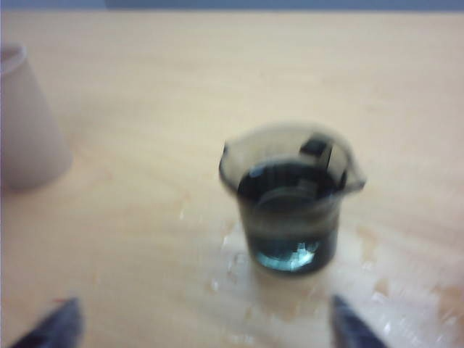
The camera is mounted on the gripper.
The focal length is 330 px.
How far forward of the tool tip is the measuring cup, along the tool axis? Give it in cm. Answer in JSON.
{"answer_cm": 8.6}
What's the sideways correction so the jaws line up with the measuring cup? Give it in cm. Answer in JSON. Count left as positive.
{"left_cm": -3.5}
